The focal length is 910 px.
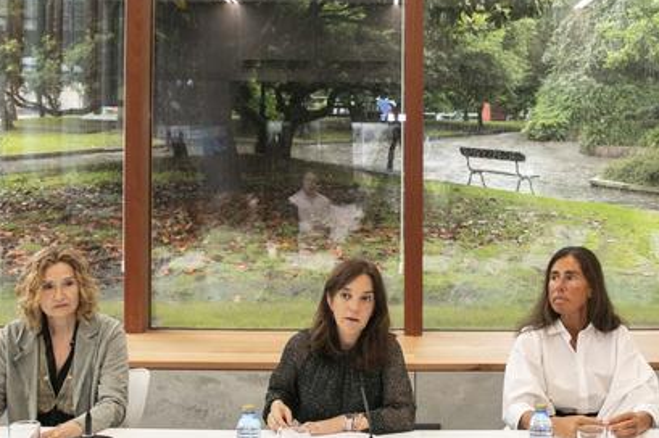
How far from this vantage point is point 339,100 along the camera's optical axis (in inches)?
178

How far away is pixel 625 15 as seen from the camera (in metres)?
4.41

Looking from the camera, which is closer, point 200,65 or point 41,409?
point 41,409

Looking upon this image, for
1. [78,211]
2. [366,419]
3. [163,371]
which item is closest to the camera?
[366,419]

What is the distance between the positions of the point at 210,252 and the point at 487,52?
1720mm

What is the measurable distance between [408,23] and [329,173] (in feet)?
2.78

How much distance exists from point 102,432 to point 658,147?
9.77 feet

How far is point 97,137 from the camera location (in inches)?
183

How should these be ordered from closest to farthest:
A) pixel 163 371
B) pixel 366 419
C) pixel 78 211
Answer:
1. pixel 366 419
2. pixel 163 371
3. pixel 78 211

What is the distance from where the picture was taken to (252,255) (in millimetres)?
4649

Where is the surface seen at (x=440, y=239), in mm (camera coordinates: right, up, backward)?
(560, -101, -4557)

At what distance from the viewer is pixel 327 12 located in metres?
4.50

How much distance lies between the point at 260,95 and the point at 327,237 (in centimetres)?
79

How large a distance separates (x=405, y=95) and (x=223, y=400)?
1.66 meters

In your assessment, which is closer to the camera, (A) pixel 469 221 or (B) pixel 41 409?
(B) pixel 41 409

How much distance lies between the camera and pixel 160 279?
15.4ft

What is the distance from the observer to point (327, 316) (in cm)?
309

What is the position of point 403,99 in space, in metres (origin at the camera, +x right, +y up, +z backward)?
(0.37, 0.59, -4.46)

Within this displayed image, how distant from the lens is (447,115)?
14.7 ft

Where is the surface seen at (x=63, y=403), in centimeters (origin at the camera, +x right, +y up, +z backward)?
(-87, -60, -311)

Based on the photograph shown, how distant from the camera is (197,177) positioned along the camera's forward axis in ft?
15.2

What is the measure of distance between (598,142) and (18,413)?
2.91 m
